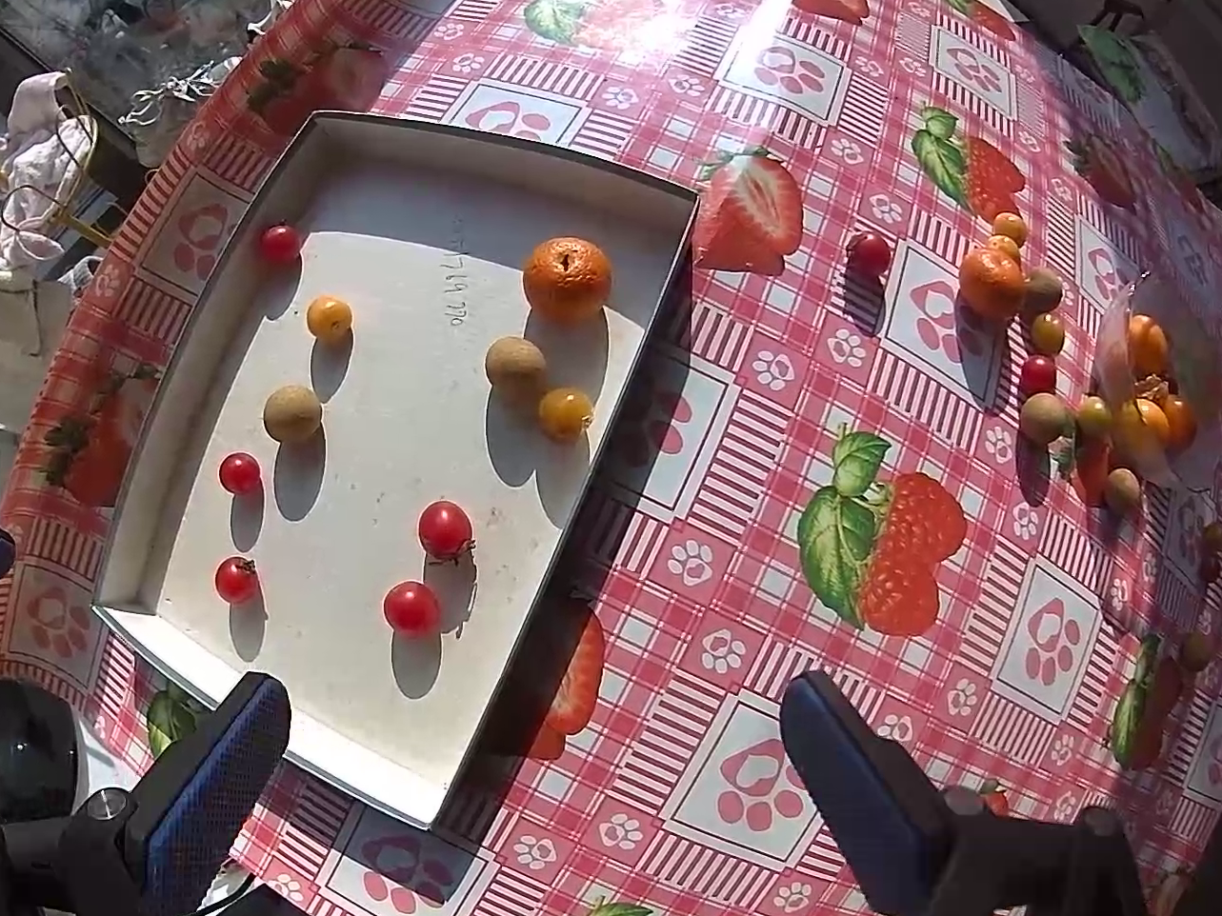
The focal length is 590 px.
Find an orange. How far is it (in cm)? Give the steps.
Location: (566, 275)
Opposite edges: (523, 280), (611, 280)
Span in pixels = 611 − 523 = 88 px
Real span ≈ 3.6 cm
Distance from the camera = focal length × real span / span in pixels = 590 × 3.6 / 88 = 24.1 cm
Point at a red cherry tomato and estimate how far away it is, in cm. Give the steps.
Location: (444, 528)
Opposite edges: (445, 501), (445, 559)
Span in pixels = 559 − 501 = 58 px
Real span ≈ 2.3 cm
Distance from the camera = focal length × real span / span in pixels = 590 × 2.3 / 58 = 23.4 cm
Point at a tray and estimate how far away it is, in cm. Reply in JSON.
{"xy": [423, 219], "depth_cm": 26.3}
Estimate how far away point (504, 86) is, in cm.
27.2
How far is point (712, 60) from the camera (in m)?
0.259
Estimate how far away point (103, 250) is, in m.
0.696
